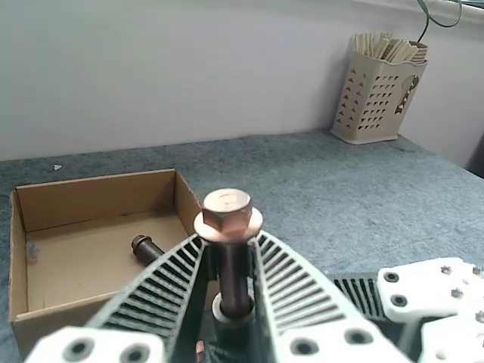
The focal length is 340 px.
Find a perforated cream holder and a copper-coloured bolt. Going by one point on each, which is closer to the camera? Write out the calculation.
Perforated cream holder: at (377, 95), depth ≈ 69.8 cm
Copper-coloured bolt: at (228, 215), depth ≈ 10.9 cm
Compare the depths: 10.9 < 69.8
Answer: copper-coloured bolt
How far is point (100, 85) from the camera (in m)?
0.537
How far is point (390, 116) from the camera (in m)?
0.752
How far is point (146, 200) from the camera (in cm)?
45.4
